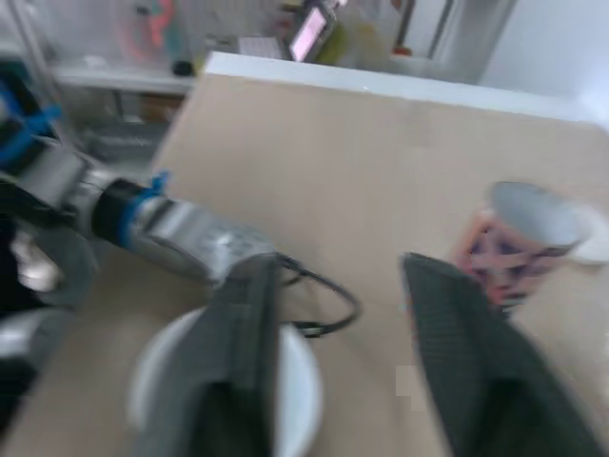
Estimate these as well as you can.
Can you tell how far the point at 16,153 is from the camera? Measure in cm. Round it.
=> Approximately 29 centimeters.
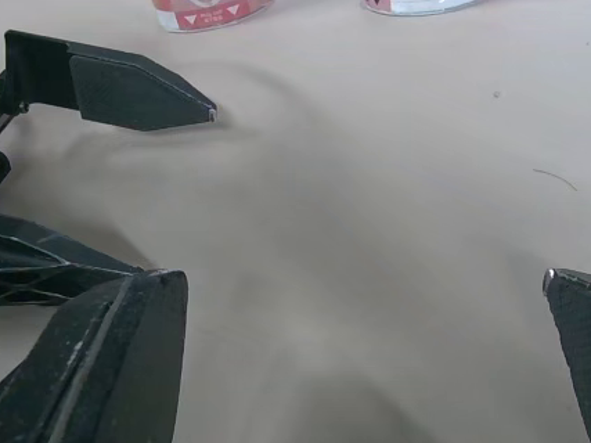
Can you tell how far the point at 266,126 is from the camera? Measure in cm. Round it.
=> Approximately 20 centimeters.
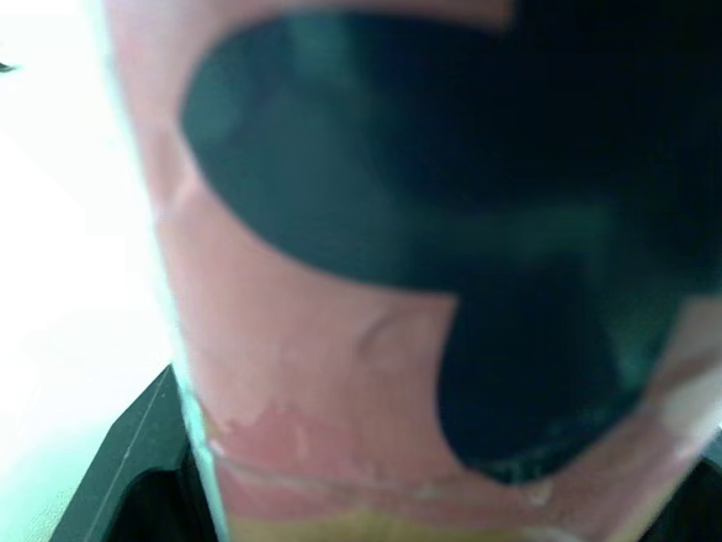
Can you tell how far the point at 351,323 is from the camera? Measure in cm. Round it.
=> Approximately 5 centimeters.
